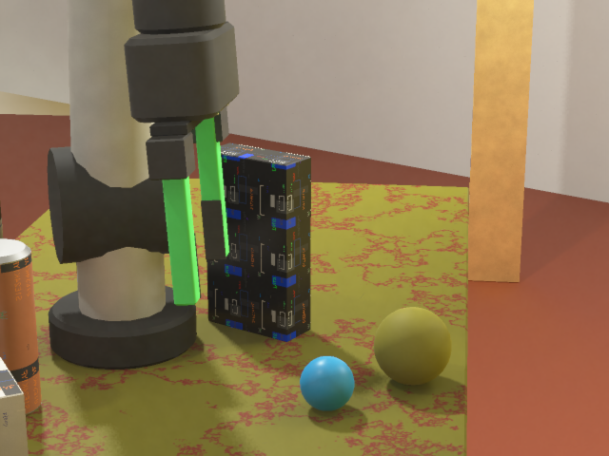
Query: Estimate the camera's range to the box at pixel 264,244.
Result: 44.2 in
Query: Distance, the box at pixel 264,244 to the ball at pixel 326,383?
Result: 7.3 in
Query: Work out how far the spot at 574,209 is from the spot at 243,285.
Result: 123.6 in
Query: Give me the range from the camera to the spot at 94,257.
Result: 42.4 in
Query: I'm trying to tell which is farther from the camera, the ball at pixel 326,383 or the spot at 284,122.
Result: the spot at 284,122
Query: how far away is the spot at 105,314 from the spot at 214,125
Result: 13.2 in
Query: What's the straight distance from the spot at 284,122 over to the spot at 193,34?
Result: 169.2 in
